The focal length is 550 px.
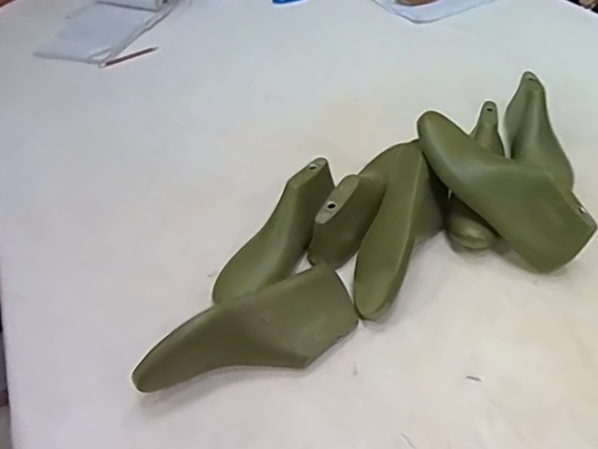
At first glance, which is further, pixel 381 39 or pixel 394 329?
pixel 381 39

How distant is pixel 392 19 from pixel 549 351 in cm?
98.8

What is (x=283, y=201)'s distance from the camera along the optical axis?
0.782m

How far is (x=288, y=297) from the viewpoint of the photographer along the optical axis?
0.667m

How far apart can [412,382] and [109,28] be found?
1.166 metres

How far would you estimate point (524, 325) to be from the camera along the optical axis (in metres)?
0.677

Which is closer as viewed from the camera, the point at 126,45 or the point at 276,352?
the point at 276,352

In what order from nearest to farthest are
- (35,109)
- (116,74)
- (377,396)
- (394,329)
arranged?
1. (377,396)
2. (394,329)
3. (35,109)
4. (116,74)

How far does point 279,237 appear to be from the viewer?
0.771 meters

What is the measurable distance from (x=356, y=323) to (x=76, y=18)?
1.154 m

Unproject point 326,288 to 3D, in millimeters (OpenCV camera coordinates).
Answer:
(35, 81, 699)

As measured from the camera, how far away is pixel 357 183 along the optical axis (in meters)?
0.761

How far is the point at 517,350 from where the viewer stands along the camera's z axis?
0.655 metres

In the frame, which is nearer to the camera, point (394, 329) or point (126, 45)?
point (394, 329)

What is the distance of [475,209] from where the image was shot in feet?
2.458

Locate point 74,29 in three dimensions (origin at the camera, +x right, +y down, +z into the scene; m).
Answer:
(-0.552, -0.478, 1.351)

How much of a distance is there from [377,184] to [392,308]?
17.7cm

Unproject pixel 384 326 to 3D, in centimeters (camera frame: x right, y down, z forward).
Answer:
(11.0, 13.1, 70.0)

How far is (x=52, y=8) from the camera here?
1.415 meters

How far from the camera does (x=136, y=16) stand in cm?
142.6

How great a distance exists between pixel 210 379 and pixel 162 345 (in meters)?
0.080

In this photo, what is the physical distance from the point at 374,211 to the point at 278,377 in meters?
0.272

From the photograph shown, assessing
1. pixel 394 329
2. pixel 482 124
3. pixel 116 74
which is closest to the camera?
pixel 394 329
